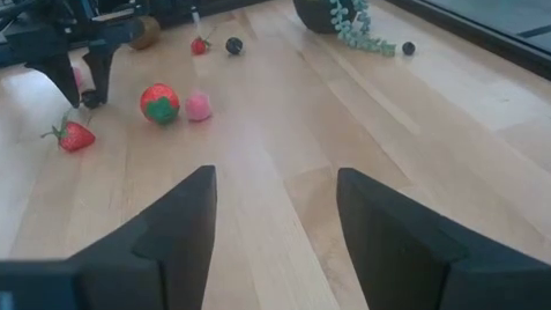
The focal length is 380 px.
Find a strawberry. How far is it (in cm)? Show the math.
Pixel: (75, 138)
Edges: (62, 147), (77, 124)
Size in pixels = √((77 - 62)² + (147 - 124)²) = 27 px
Physical size ≈ 2.9 cm
Depth = focal length · physical size / size in pixels = 380 · 2.9 / 27 = 40.8 cm
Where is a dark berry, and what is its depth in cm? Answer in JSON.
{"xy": [235, 45], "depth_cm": 53.0}
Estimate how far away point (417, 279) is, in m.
0.068
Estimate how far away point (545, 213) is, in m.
0.242
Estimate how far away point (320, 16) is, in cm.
51.6
